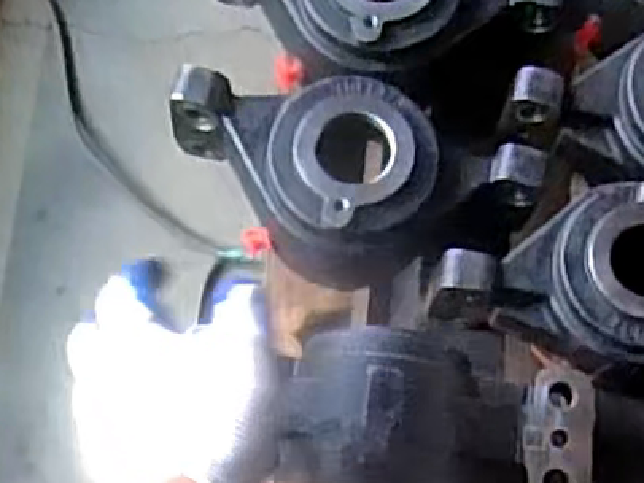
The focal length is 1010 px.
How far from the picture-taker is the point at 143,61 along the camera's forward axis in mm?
849

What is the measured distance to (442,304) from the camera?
0.626 metres

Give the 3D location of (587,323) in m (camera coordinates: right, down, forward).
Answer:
(0.153, 0.047, 0.572)

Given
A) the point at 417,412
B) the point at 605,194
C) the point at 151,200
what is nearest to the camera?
the point at 417,412

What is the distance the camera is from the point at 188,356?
412mm

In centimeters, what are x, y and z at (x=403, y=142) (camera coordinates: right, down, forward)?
(4.8, -5.7, 59.6)

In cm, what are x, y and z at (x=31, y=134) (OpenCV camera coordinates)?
(-22.6, -8.2, 81.2)

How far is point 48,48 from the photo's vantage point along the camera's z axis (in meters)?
0.841

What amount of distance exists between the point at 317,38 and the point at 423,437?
26.0 cm

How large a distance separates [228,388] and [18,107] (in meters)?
0.498

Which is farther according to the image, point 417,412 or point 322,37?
point 322,37

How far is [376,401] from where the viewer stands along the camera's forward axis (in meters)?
0.532

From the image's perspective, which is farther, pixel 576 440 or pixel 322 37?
pixel 322 37

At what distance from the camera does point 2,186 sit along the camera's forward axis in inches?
31.37

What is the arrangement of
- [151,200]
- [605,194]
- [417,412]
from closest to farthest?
[417,412], [605,194], [151,200]

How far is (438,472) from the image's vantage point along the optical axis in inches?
21.11

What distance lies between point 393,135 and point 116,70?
329 mm

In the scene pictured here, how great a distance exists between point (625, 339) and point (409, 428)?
139 millimetres

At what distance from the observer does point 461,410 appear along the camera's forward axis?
55.1 cm

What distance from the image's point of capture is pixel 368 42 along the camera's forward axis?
0.624 metres

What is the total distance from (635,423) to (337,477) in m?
0.229

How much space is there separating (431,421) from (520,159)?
172 millimetres
